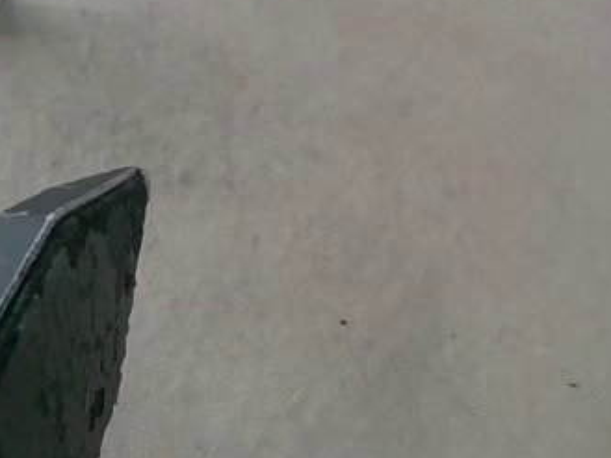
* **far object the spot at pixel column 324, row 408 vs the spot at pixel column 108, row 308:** spot at pixel column 324, row 408
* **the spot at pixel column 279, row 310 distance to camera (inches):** 6.4
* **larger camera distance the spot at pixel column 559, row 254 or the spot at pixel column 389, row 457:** spot at pixel column 559, row 254
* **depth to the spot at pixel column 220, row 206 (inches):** 6.7
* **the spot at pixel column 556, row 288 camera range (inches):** 6.8
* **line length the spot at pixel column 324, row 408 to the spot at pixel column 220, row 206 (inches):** 2.0
